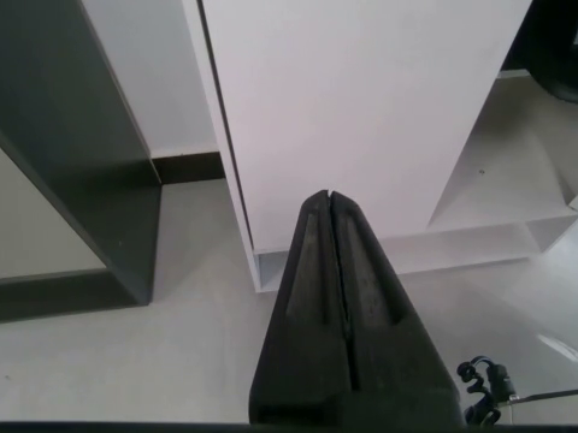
### The pale floor at (190, 349) is how far from pixel (383, 70)?
0.409 m

### how far is it pixel (393, 162) to pixel (337, 184)
0.053 m

### Which is the closer of the two, the pale floor at (190, 349) or pixel (393, 162)?
Pixel (393, 162)

### depth of pixel (479, 147)
0.527 m

### If I'm looking through this camera, how far away is pixel (337, 184)?
0.364 m

### From this vantage point, how far off is pixel (54, 292)?
0.516 m

### Need depth of pixel (396, 159) from the camera.
0.345 m

